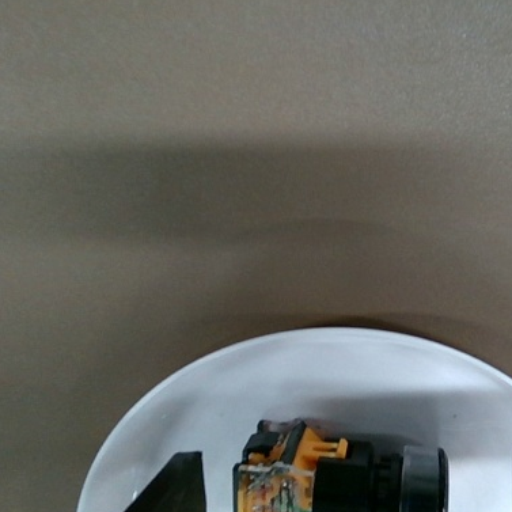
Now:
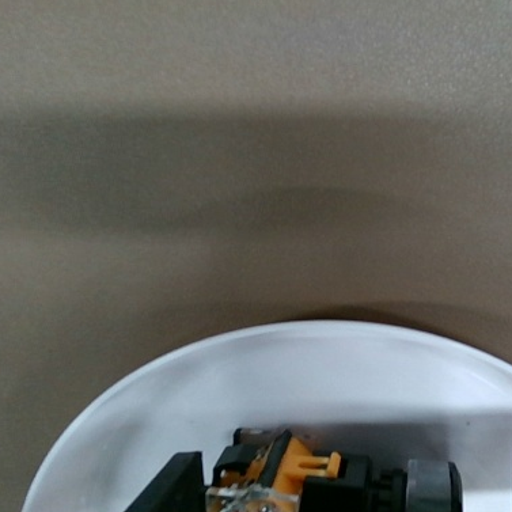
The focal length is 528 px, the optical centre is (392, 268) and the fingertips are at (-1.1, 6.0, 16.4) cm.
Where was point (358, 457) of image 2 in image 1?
[361, 443]
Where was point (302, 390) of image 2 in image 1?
[315, 387]
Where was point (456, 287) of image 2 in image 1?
[444, 300]
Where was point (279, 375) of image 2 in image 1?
[296, 374]
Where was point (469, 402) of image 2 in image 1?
[455, 397]
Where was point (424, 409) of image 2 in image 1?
[418, 403]
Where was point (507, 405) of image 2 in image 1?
[487, 400]
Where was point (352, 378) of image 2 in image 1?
[357, 376]
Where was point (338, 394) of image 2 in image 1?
[346, 390]
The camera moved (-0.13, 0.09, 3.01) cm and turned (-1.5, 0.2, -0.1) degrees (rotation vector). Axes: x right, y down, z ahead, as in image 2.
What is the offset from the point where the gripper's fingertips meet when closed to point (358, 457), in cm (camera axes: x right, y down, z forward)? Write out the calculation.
Same point in image 1: (361, 443)
Lens distortion: small
With the camera's turn undone = (361, 443) rotated by (1.5, -0.2, 0.1) degrees = (359, 428)
Shift in y = 428 - 457 = -29 px
Pixels from centre = 428 - 268 = 160 px
Depth = (focal length * move down - pixels from centre * move ahead) / shift = (528 * 0.09 - 160 * 3.01) / (-29) = (47.52 - 481.6) / (-29) = -434.08 / (-29) = 15.0 cm
Right of the camera = (x - centre x) * depth / focal length = (358 - 392) * 15.0 / 528 = -1.0 cm
Down from the camera = (y - centre y) * depth / focal length = (457 - 268) * 15.0 / 528 = 5.4 cm
From the fingertips = (right, down, depth) - fingertips = (-1.0, 5.4, 15.0) - (-1.1, 6.0, 16.4) = (0.1, -0.6, -1.4) cm
Is that point where the fingertips would close? yes
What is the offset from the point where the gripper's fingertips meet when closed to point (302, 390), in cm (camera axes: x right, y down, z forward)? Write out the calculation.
Same point in image 1: (315, 387)
Lens distortion: small
With the camera's turn undone = (315, 387) rotated by (1.5, -0.2, 0.1) degrees = (313, 372)
Shift in y = 372 - 390 = -18 px
Pixels from centre = 372 - 268 = 104 px
Depth = (focal length * move down - pixels from centre * move ahead) / shift = (528 * 0.09 - 104 * 3.01) / (-18) = (47.52 - 313.04) / (-18) = -265.52 / (-18) = 14.8 cm
Right of the camera = (x - centre x) * depth / focal length = (302 - 392) * 14.8 / 528 = -2.5 cm
Down from the camera = (y - centre y) * depth / focal length = (390 - 268) * 14.8 / 528 = 3.4 cm
From the fingertips = (right, down, depth) - fingertips = (-2.5, 3.4, 14.8) - (-1.1, 6.0, 16.4) = (-1.4, -2.6, -1.6) cm
Is that point where the fingertips would close? no
